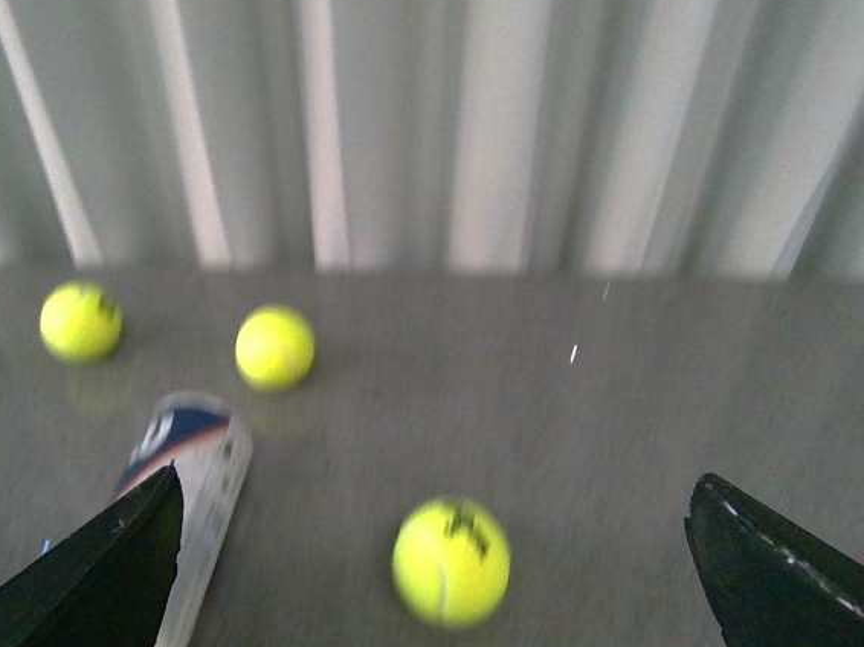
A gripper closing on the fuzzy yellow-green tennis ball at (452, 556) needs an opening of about 0.07 m.
